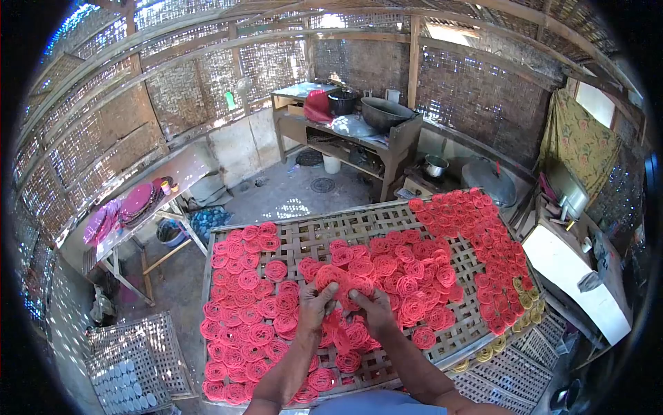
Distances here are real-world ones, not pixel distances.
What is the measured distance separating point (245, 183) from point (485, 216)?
2236mm

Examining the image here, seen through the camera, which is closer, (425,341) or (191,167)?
(425,341)

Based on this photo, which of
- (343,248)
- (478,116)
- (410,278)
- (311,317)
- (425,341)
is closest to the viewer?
(311,317)

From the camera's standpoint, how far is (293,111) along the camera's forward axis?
1.887 m

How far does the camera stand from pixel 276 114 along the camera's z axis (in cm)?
201.6

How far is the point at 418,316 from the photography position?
0.464 metres

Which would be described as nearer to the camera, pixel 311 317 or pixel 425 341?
pixel 311 317

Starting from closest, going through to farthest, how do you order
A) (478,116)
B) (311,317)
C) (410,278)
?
(311,317), (410,278), (478,116)

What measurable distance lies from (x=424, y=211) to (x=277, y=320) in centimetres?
61.4

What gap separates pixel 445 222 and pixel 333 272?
0.526 metres

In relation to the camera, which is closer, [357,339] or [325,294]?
[325,294]

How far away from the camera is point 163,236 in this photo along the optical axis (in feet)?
4.972

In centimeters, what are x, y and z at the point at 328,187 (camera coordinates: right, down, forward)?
(-4.5, -17.2, 215.0)

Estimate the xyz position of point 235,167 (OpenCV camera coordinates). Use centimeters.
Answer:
(-104.2, -39.3, 208.1)

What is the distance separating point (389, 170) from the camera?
1.474 m

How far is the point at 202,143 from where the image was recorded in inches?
64.48

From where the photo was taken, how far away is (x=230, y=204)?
79.35 inches

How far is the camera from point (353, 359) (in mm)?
410

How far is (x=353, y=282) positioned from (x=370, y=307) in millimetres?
58

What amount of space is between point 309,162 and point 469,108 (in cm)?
178.5

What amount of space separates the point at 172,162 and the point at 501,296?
89.71 inches

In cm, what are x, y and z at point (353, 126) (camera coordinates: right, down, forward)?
(16.3, -61.5, 160.2)

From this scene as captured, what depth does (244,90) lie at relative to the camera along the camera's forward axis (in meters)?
1.765
